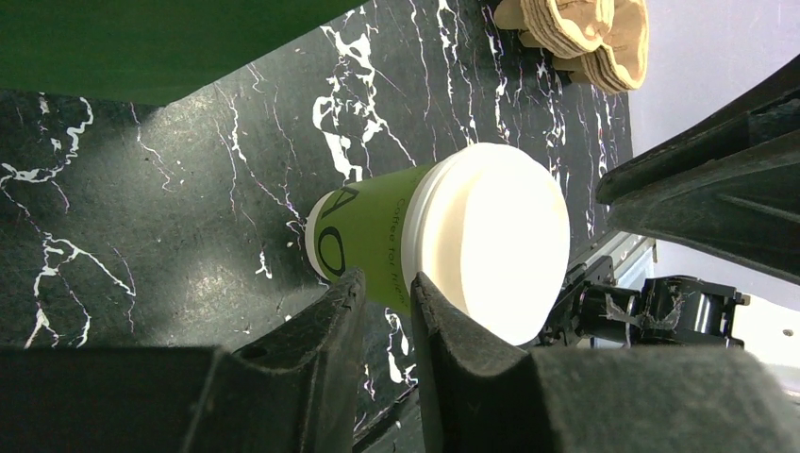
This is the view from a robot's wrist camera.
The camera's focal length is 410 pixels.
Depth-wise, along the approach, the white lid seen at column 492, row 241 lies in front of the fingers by 18mm.
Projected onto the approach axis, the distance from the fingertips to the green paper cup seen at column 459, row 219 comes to 19mm.
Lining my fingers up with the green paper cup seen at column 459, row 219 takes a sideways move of 28mm right.
